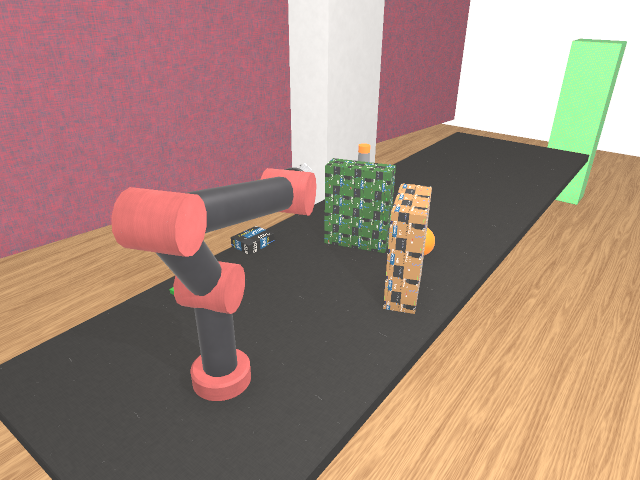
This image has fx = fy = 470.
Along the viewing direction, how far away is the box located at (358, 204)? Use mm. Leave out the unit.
1138

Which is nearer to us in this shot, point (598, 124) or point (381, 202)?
point (381, 202)

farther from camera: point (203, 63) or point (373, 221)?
point (203, 63)

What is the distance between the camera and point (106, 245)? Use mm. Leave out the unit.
2865

